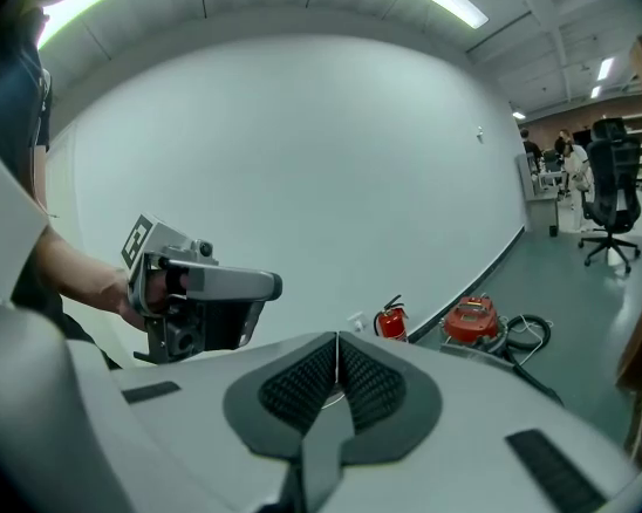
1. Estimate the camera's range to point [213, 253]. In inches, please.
28.7 in.
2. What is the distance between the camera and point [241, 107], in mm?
666 mm.
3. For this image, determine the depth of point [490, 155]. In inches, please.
44.7 in.
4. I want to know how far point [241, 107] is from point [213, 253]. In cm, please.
72.1 cm.
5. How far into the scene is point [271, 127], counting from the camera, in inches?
28.2 in.
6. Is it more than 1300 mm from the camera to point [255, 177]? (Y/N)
N.
